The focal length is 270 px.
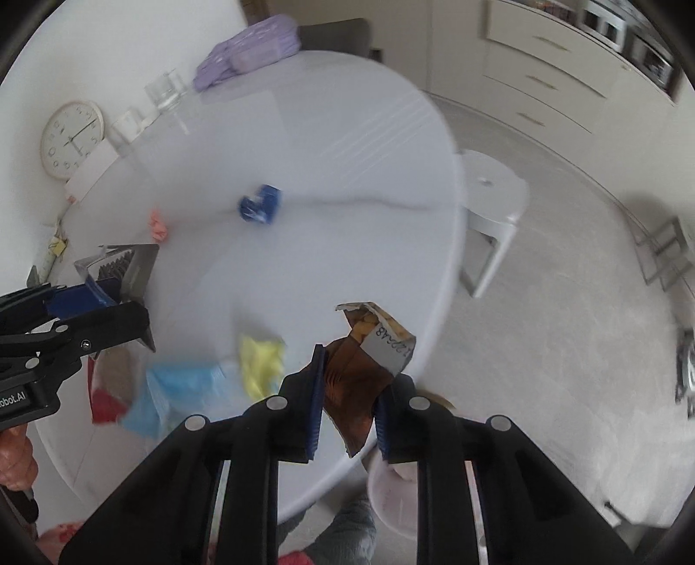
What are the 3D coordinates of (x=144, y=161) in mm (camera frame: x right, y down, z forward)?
(-465, -290, 434)

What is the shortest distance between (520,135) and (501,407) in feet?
5.529

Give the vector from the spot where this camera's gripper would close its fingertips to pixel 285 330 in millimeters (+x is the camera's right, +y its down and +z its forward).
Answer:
(-58, 3, 111)

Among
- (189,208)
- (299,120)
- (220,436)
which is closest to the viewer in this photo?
(220,436)

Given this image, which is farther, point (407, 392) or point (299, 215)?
point (299, 215)

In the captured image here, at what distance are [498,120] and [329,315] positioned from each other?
1933 mm

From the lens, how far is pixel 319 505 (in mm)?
735

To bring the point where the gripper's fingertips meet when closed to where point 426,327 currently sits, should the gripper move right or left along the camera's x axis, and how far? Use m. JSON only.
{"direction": "right", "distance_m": 0.069}

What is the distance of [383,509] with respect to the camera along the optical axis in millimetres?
334

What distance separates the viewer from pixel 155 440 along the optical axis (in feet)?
0.604

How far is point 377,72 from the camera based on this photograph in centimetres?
42.7

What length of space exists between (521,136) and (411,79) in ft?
2.984

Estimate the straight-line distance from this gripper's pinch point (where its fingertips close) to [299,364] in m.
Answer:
0.111

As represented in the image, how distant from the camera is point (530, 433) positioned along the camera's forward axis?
732mm

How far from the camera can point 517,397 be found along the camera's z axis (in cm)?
80.0

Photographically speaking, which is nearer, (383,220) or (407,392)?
(407,392)

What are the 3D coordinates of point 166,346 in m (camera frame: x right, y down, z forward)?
(-0.205, 0.067, 0.249)

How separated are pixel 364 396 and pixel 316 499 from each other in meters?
0.173

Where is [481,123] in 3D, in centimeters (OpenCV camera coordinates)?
(91.9, -111.2, 139.9)

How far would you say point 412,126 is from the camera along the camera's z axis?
1.095 feet

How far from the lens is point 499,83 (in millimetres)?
1110

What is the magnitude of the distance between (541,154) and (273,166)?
181.1 centimetres

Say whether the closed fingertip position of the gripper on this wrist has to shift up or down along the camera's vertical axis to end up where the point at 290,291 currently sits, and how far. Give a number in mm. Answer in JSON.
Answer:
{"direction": "up", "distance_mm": 32}

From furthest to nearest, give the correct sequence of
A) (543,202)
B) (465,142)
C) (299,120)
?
(465,142) > (543,202) > (299,120)

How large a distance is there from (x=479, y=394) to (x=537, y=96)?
66.73 inches

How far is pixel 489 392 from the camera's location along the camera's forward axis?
829 mm
